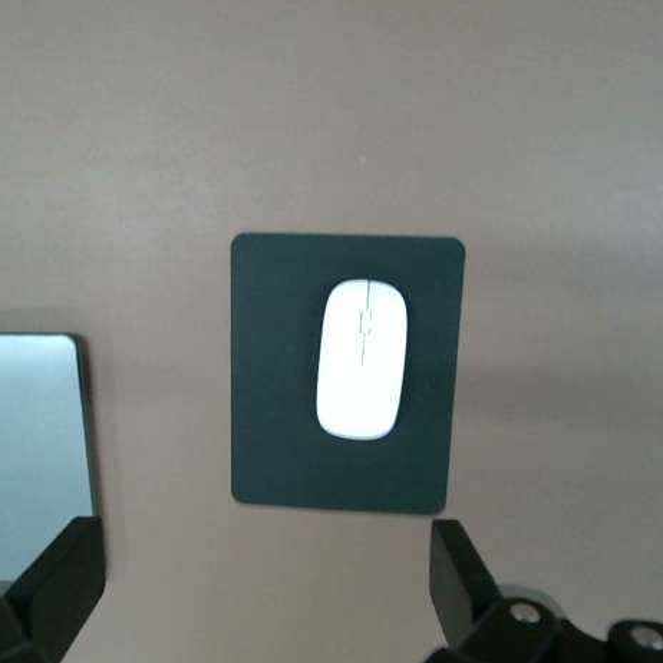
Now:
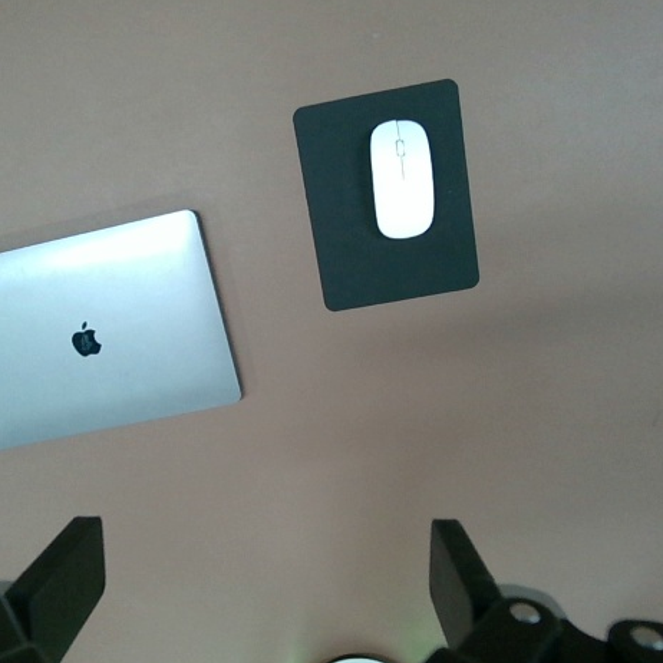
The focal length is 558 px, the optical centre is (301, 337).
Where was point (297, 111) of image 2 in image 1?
[239, 237]
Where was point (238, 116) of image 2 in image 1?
[158, 227]
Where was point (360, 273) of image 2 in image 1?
[285, 464]
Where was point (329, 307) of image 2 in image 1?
[236, 497]
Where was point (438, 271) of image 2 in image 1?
[390, 485]
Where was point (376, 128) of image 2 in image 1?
[339, 285]
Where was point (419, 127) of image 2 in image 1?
[399, 296]
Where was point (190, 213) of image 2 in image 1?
[69, 339]
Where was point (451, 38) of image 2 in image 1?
[468, 184]
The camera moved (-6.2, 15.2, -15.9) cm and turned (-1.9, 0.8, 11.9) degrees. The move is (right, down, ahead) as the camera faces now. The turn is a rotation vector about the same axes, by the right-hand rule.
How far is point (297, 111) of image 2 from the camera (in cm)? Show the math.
In image 1: (239, 237)
Lens distortion: small
Without the rotation = (239, 237) rotated by (1.9, -0.8, -11.9) degrees = (209, 234)
Shift in y = 234 − 111 = 123 px
Pixels from centre = 234 − 337 = -103 px
Depth = (focal length × move down − pixels from centre × move ahead) / shift = (558 × 15.2 − (-103) × (-15.9)) / 123 = (8481.6 − 1637.7) / 123 = 6843.9 / 123 = 55.6 cm
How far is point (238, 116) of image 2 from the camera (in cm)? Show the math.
In image 1: (158, 227)
Lens distortion: small
Without the rotation = (158, 227) rotated by (1.9, -0.8, -11.9) degrees = (127, 240)
Shift in y = 240 − 116 = 124 px
Pixels from centre = 240 − 337 = -97 px
Depth = (focal length × move down − pixels from centre × move ahead) / shift = (558 × 15.2 − (-97) × (-15.9)) / 124 = (8481.6 − 1542.3) / 124 = 6939.3 / 124 = 56.0 cm
